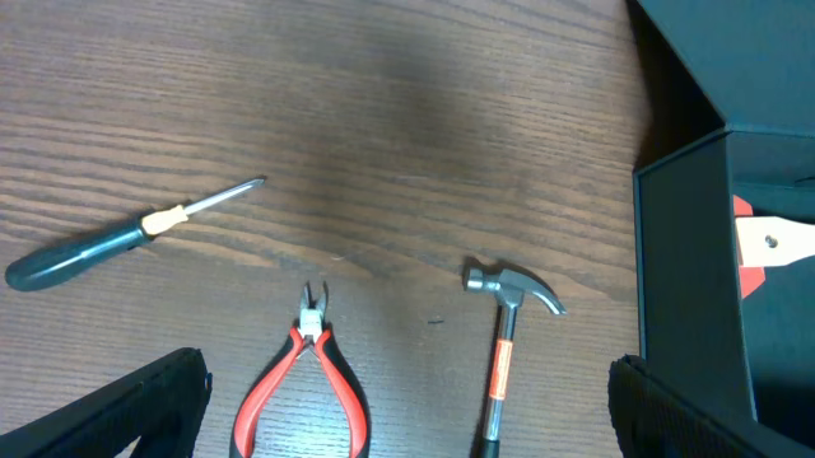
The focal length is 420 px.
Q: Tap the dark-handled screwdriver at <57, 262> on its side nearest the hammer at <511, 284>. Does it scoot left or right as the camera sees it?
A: Left.
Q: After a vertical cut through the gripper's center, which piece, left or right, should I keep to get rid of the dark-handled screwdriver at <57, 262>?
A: Right.
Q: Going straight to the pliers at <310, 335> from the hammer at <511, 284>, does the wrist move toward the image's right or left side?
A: Left.
